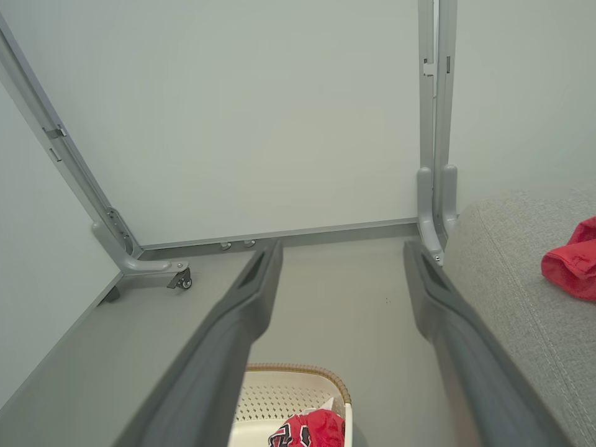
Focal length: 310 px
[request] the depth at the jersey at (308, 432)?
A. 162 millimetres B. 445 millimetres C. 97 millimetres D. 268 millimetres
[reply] B. 445 millimetres
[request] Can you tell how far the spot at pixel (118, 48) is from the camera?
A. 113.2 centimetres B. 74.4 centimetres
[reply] B. 74.4 centimetres
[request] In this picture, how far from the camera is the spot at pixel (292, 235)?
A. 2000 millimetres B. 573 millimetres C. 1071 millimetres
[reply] C. 1071 millimetres
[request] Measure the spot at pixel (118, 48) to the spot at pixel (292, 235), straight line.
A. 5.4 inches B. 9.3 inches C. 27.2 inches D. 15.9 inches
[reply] C. 27.2 inches
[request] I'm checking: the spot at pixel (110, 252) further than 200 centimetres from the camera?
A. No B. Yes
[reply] A. No
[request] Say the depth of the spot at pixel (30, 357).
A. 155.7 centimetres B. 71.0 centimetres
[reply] B. 71.0 centimetres
